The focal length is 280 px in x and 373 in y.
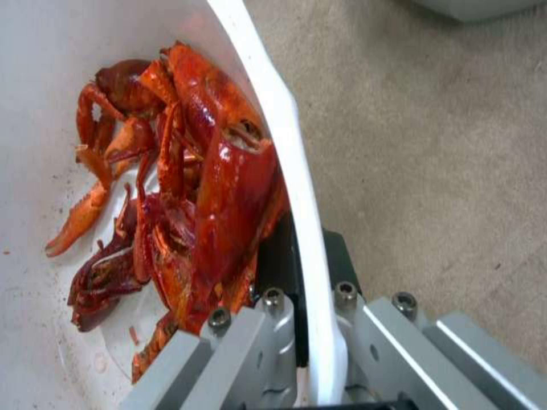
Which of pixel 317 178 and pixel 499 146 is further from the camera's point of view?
pixel 317 178

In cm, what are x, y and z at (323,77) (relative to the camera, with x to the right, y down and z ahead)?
(12.9, -24.8, 72.1)

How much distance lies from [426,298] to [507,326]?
15.1cm

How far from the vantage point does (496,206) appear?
55.8cm

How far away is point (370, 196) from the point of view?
0.675 meters

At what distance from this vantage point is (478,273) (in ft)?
1.906

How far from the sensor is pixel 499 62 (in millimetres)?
543

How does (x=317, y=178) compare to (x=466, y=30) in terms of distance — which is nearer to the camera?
(x=466, y=30)

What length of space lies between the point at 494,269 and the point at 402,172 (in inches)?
9.16

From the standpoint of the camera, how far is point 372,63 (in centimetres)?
66.1

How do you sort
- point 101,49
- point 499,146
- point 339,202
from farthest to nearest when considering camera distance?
1. point 339,202
2. point 499,146
3. point 101,49

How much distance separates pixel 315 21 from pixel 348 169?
0.304 meters

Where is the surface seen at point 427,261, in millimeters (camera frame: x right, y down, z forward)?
(344, 94, 622)

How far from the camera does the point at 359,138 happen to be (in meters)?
0.682

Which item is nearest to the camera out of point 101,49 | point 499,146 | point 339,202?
point 101,49

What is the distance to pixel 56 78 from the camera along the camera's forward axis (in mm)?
183

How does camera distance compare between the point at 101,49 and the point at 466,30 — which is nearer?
the point at 101,49

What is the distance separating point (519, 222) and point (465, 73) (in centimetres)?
24.8

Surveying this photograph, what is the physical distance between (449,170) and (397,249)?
169 mm

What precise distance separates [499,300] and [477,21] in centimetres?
42.7

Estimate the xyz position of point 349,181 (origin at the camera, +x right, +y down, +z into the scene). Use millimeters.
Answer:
(190, -44, 698)

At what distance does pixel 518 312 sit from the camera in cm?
56.2

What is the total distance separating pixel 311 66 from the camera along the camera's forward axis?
28.93 inches
